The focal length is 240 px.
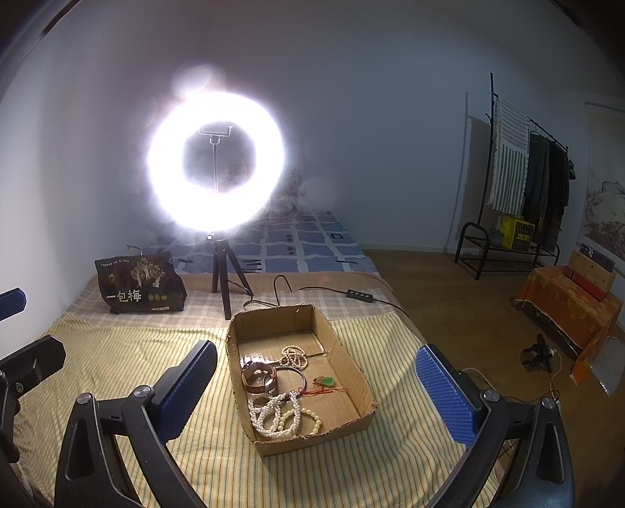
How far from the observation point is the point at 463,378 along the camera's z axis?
7.5 centimetres

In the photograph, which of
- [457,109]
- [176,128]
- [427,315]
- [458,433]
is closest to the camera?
[458,433]

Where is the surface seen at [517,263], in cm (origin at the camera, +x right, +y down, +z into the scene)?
(221.3, -9.5, 192.9)

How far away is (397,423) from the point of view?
0.298m

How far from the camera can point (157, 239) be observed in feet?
3.394

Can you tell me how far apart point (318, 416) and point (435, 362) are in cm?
28.2

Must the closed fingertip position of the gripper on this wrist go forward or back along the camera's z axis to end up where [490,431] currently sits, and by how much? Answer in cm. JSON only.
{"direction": "back", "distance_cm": 8.4}

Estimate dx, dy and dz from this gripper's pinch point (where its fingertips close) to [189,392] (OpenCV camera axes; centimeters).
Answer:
(-5.1, 1.1, -5.2)

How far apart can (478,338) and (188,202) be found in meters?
1.316

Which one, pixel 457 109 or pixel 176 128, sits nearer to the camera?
pixel 176 128

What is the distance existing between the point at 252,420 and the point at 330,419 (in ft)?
0.368

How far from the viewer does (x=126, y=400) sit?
0.054 meters

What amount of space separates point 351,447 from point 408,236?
193.8 cm

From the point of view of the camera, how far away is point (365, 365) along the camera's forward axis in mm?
409

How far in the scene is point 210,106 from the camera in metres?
0.344

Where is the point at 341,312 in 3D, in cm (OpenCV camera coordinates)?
(6.5, 9.6, 56.5)

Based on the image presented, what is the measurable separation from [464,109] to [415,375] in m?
2.256

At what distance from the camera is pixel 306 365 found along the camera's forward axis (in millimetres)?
401

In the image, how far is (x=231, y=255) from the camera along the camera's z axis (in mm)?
543

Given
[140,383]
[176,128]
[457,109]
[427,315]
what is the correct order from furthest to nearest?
[457,109] → [427,315] → [176,128] → [140,383]

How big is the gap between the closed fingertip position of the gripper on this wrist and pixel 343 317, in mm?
430

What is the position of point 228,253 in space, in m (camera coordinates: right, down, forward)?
(-0.200, -0.042, 0.535)

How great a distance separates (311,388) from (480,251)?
2429 mm

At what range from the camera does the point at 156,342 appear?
0.409 meters

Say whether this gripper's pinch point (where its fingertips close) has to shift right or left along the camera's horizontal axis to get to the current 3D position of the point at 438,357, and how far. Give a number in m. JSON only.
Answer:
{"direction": "right", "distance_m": 0.053}

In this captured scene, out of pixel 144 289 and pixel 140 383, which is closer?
pixel 140 383

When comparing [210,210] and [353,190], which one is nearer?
[210,210]
